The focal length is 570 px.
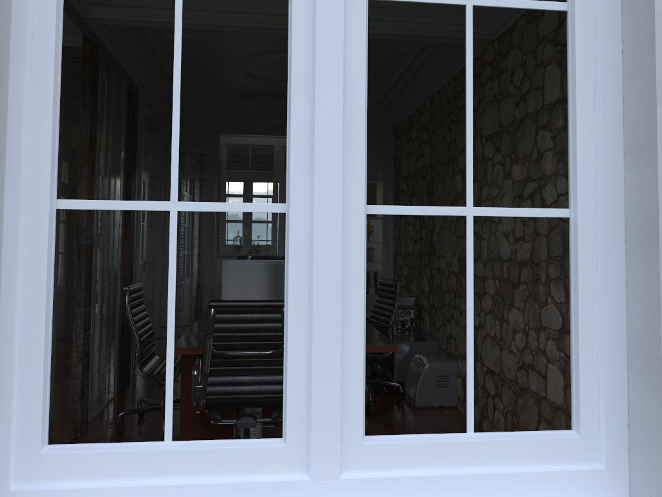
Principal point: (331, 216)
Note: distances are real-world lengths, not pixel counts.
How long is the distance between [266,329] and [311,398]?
174 centimetres

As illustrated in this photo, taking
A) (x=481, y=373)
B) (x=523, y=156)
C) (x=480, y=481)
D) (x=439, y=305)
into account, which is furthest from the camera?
(x=439, y=305)

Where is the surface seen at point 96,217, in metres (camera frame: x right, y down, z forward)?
(-1.77, 0.01, 4.30)

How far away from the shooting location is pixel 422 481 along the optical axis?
1369 mm

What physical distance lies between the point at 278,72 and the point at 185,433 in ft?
11.3

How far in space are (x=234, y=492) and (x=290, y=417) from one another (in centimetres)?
21

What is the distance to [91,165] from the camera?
4026mm

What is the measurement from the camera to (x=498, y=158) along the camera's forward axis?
394 centimetres

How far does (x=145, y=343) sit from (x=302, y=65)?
10.6ft

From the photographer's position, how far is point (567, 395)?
3.02 meters

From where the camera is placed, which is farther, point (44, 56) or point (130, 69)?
point (130, 69)

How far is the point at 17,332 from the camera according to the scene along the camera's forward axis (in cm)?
129

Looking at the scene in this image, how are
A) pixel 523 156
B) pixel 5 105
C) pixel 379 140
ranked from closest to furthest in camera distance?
pixel 5 105
pixel 523 156
pixel 379 140

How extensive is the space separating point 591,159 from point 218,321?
2.11m

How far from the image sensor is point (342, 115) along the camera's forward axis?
1.39 m

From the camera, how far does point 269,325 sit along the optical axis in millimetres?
3055

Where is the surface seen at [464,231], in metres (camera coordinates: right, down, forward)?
(1.07, 0.12, 4.60)

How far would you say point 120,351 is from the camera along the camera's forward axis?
5.11 meters

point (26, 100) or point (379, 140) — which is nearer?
point (26, 100)

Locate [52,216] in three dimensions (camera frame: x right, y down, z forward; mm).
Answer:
(-647, 0, 1328)

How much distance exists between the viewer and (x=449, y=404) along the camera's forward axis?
4.68 meters

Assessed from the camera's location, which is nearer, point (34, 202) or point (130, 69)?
point (34, 202)

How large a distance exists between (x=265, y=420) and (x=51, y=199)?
2.29 m
